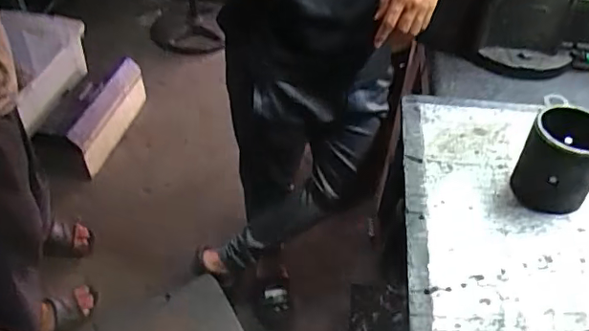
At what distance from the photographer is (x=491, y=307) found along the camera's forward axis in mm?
678

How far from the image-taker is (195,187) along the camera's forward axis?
2167 millimetres

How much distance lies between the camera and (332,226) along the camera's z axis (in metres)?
1.785

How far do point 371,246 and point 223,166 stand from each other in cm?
79.8

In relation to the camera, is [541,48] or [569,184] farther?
[541,48]

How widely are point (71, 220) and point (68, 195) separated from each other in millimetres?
226

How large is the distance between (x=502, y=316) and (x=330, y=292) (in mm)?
1069

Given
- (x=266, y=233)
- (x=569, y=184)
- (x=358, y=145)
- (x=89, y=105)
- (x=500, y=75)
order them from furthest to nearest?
(x=89, y=105)
(x=266, y=233)
(x=358, y=145)
(x=500, y=75)
(x=569, y=184)

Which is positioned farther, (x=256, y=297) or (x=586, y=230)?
(x=256, y=297)

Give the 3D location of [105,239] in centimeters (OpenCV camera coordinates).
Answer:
(-67.7, 26.8, 198.2)

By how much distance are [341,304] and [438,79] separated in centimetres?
83.6

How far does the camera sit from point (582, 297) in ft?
2.269

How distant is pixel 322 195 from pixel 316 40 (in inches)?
19.00

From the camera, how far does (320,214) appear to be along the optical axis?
1.427 m

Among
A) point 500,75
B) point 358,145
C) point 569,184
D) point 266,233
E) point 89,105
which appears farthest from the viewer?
point 89,105

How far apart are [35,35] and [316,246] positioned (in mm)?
1309

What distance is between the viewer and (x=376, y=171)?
1.753m

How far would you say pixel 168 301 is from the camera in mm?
1124

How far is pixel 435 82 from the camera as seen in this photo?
1126 millimetres

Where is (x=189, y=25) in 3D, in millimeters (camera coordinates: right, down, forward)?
(-486, -654, 2573)

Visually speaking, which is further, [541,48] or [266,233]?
[266,233]

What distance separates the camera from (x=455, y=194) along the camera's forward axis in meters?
0.829

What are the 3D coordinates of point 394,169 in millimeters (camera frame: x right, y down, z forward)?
(323, 14, 1721)
